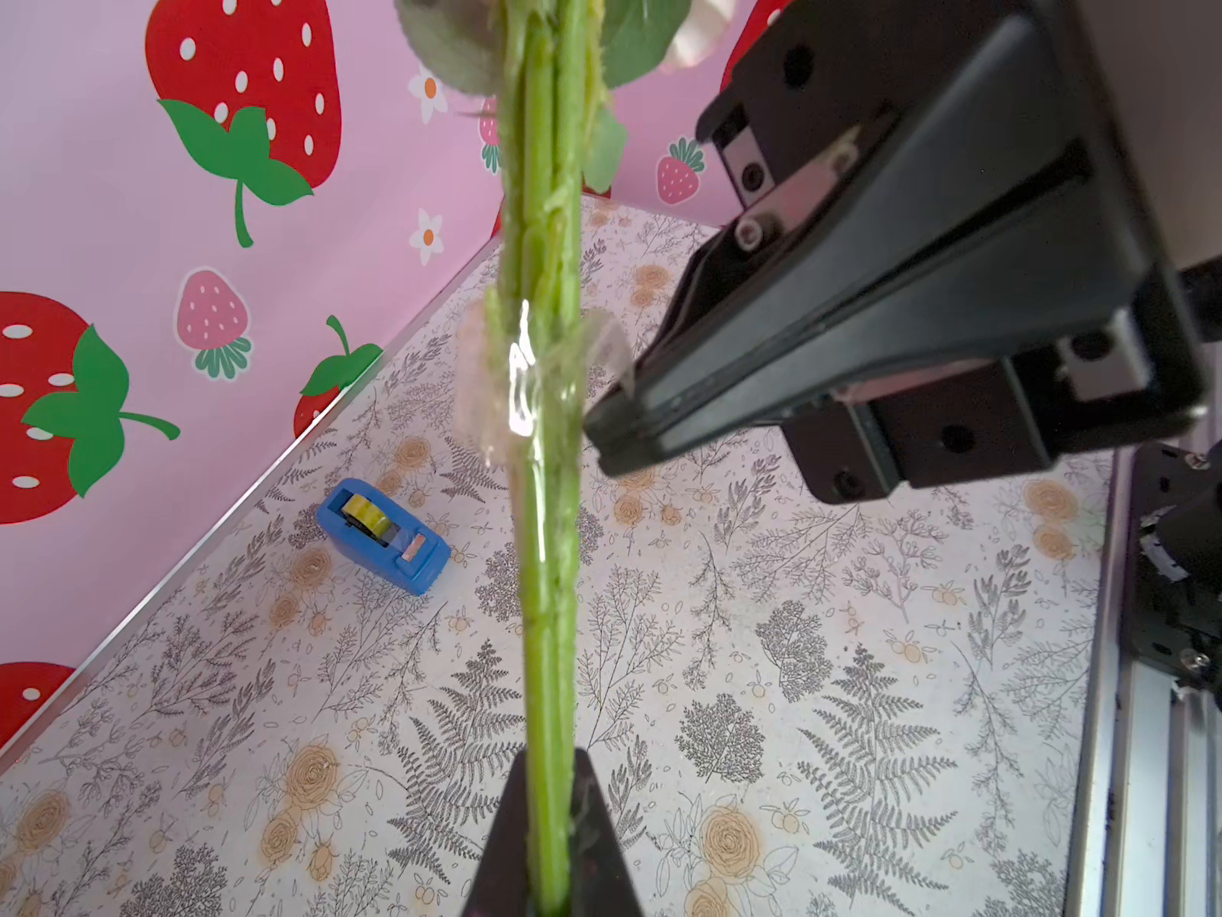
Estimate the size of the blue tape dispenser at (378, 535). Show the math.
Actual span ≈ 12.5 cm
Edge pixels: (328, 498), (436, 577)
Span in the image = √((436 − 328)² + (577 − 498)²) = 134 px
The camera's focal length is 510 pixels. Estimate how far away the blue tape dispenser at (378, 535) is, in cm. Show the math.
Distance from the camera = focal length × actual span ÷ span in the image = 510 × 12.5 ÷ 134 = 47.6 cm
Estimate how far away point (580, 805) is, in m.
0.075
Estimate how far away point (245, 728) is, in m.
0.424
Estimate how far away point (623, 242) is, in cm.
67.8
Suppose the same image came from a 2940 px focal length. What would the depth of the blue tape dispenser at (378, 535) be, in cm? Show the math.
Distance from the camera = focal length × actual span ÷ span in the image = 2940 × 12.5 ÷ 134 = 274.3 cm
